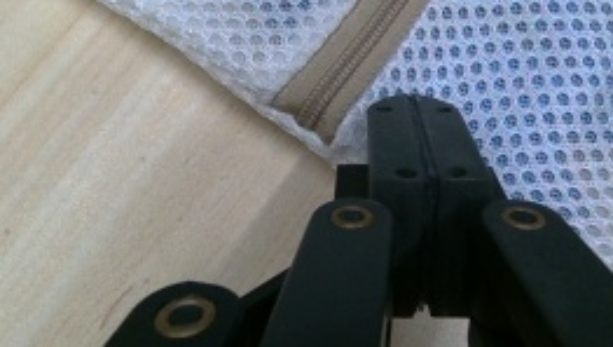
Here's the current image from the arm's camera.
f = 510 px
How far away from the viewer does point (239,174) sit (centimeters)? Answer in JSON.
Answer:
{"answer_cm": 11.3}
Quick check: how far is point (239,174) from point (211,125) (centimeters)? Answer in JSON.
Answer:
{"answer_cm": 1.3}
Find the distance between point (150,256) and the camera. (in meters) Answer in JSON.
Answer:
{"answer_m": 0.109}
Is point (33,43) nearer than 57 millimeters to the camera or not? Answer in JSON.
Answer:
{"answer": false}
